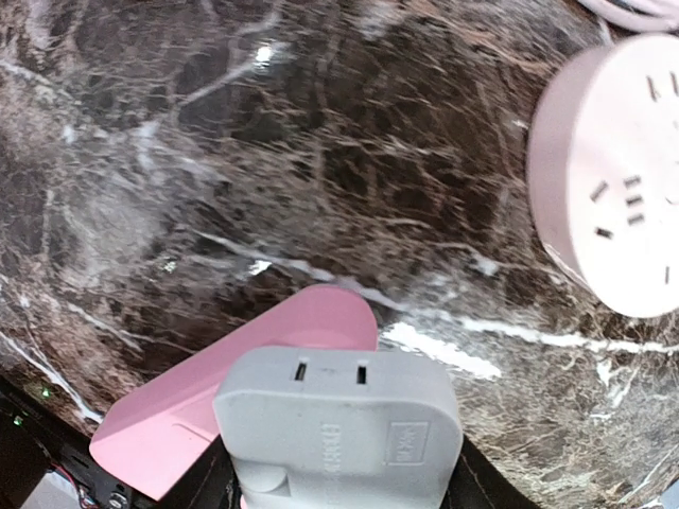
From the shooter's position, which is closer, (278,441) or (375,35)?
(278,441)

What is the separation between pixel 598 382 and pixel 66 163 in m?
0.274

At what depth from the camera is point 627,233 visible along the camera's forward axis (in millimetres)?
90

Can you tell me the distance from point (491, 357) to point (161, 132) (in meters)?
0.161

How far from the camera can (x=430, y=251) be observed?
128mm

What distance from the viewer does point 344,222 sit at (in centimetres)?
12.7

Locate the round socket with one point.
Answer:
(621, 180)

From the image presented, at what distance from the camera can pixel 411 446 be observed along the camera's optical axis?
6.9 centimetres

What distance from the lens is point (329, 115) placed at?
0.377ft

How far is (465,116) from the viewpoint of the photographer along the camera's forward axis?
0.364ft

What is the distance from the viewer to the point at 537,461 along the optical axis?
0.163 metres

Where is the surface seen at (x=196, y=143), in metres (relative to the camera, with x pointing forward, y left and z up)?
(0.121, 0.048, 0.040)

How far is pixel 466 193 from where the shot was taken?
4.71 inches

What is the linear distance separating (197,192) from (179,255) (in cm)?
2.7

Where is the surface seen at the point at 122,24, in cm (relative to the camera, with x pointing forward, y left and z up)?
(10.6, 8.1, 9.0)

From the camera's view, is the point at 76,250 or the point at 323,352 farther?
the point at 76,250

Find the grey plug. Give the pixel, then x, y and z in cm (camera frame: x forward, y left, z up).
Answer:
(337, 424), at (6.9, -0.2, -3.4)

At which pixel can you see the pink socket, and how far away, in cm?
(180,414), 9.5 cm

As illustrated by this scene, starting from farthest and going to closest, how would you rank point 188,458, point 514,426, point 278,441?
point 514,426 → point 188,458 → point 278,441

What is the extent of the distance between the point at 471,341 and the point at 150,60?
168 millimetres
